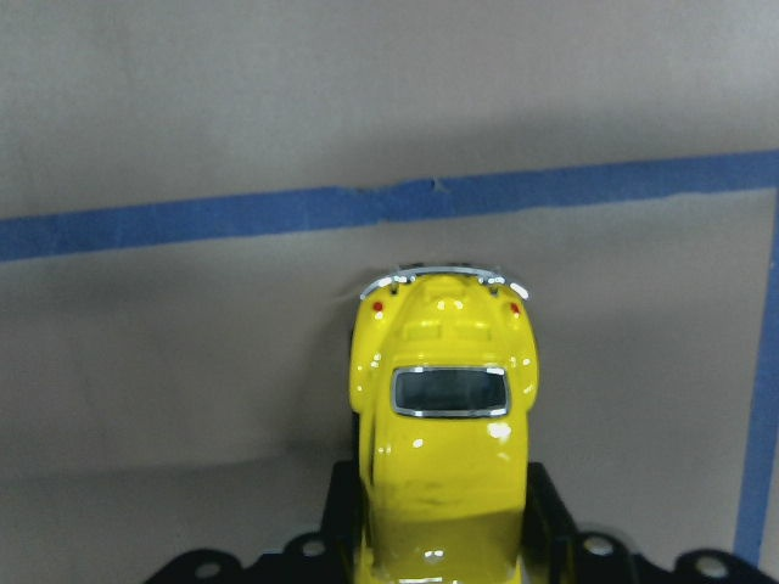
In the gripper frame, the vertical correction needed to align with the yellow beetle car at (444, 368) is 1.7in up.
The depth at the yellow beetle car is 5.3in.
